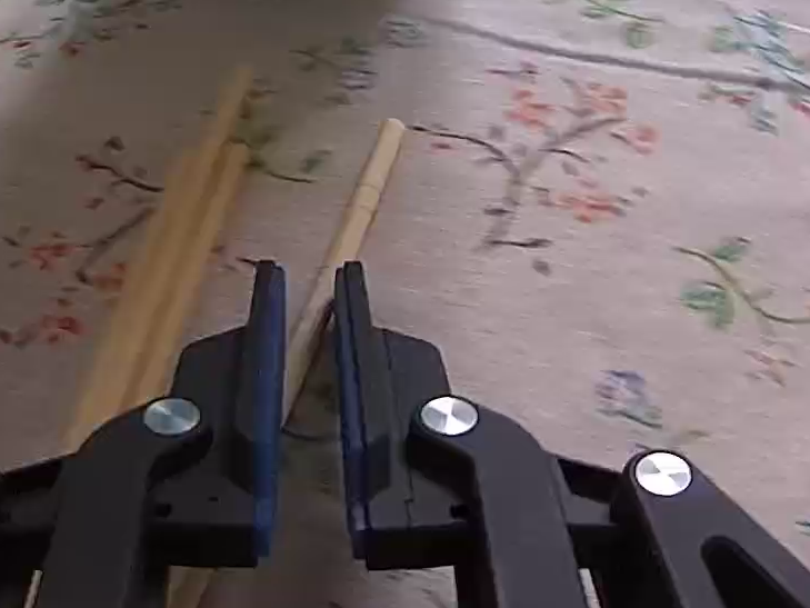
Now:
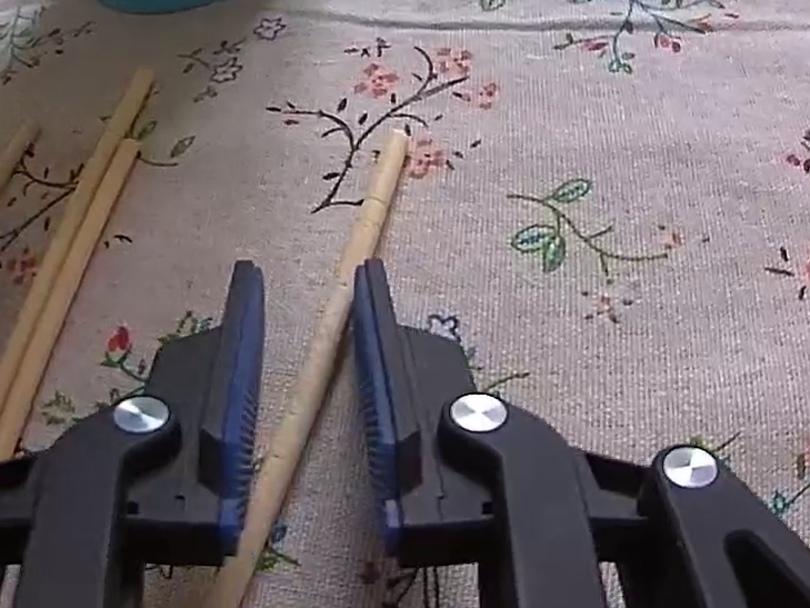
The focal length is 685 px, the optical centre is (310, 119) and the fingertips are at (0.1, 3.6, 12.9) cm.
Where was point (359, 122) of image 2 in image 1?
[517, 154]
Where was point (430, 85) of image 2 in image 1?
[586, 121]
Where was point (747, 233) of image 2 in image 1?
out of view
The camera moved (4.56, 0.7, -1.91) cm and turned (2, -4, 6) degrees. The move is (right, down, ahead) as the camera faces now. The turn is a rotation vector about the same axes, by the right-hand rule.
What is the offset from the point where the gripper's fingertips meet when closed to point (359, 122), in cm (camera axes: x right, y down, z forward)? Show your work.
In image 1: (517, 154)
Lens distortion: small
Without the rotation = (517, 154) rotated by (-2, 4, -6) degrees = (575, 154)
Disparity in x = 575 − 359 = 216 px
Pixels from centre = 575 − 310 = 265 px
Depth = (focal length × move right − pixels from centre × move ahead) / disparity = (685 × 4.56 − 265 × (-1.91)) / 216 = (3123.6 − (-506.15)) / 216 = 3629.75 / 216 = 16.8 cm
Right of the camera = (x − centre x) × depth / focal length = (359 − 310) × 16.8 / 685 = 1.2 cm
Down from the camera = (y − centre y) × depth / focal length = (122 − 119) × 16.8 / 685 = 0.1 cm
Offset = (right, down, depth) − fingertips = (1.2, 0.1, 16.8) − (0.1, 3.6, 12.9) = (1.1, -3.5, 3.9) cm
Would closing now pinch that exact spot? no
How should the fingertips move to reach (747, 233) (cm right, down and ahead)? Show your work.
In image 1: out of view, so can't triangulate
Estimated depth ≈ 11.4 cm
Right of the camera ≈ 8.6 cm
Down from the camera ≈ 2.3 cm
Offset = (right, down, depth) − fingertips = (8.6, 2.3, 11.4) − (0.1, 3.6, 12.9) = (8.5, -1.3, -1.5) cm
Would closing now pinch that exact spot? no
